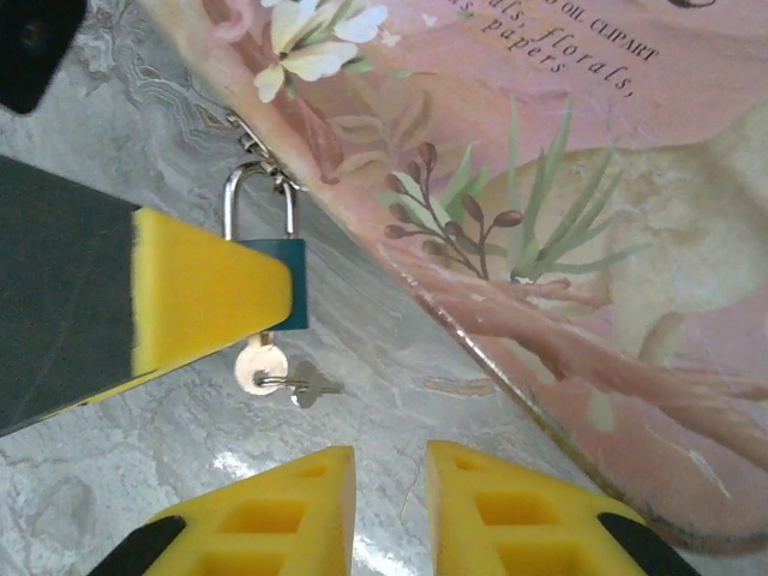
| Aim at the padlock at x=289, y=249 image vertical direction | Up. |
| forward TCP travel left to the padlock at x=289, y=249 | 1.7 inches. |
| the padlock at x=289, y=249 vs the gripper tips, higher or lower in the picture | Higher. |
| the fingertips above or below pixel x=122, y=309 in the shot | Below. |
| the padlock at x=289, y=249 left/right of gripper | Left. |
